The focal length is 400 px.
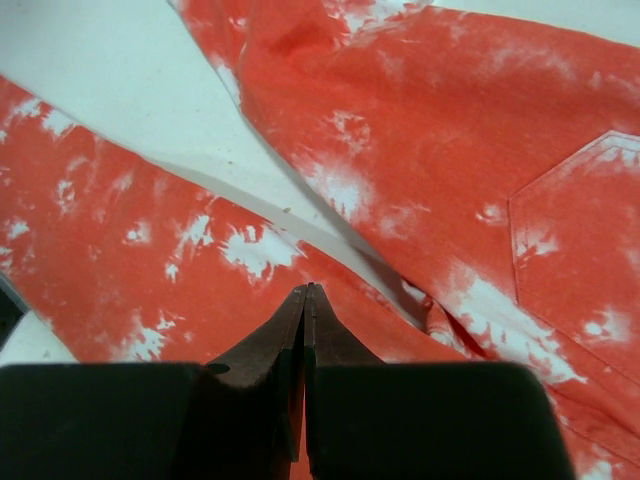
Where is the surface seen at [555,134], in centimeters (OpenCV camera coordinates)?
(14.8, -6.9, 24.9)

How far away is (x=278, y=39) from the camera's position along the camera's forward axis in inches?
11.45

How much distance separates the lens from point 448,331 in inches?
8.60

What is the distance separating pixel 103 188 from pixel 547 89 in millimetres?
365

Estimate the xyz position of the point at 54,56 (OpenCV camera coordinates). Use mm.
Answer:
(-294, -205, 429)

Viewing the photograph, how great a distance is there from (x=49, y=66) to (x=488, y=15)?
44.6cm

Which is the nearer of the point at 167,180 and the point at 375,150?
the point at 375,150

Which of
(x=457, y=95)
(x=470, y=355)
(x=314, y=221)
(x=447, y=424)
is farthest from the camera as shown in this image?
(x=314, y=221)

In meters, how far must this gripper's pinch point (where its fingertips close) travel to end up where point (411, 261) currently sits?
0.107

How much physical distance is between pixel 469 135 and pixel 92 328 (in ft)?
1.108

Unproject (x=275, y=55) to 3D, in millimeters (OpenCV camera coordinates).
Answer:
(-35, -141, 295)

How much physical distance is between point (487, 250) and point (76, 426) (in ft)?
0.815

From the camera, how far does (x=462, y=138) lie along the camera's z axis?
266 mm

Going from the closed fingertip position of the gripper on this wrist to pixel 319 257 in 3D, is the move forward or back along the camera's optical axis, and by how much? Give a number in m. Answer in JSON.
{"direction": "forward", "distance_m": 0.106}

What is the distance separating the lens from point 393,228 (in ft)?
0.816

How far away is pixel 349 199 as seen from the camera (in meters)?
0.266

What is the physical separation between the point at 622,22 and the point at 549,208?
142mm

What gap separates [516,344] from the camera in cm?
21.6

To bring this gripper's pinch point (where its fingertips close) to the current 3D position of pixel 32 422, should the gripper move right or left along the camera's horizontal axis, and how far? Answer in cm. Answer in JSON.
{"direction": "left", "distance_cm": 1.8}

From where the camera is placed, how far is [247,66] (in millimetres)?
301

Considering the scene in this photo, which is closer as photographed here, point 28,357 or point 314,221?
point 314,221

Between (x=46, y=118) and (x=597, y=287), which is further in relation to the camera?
(x=46, y=118)

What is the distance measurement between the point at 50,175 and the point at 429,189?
0.366 meters

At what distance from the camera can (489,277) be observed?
238 mm

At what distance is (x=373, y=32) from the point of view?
0.925 feet

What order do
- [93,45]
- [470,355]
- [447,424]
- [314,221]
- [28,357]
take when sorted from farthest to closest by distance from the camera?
[93,45] → [28,357] → [314,221] → [470,355] → [447,424]

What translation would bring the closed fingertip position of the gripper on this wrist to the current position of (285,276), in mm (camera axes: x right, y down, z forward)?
(-19, 3, 109)
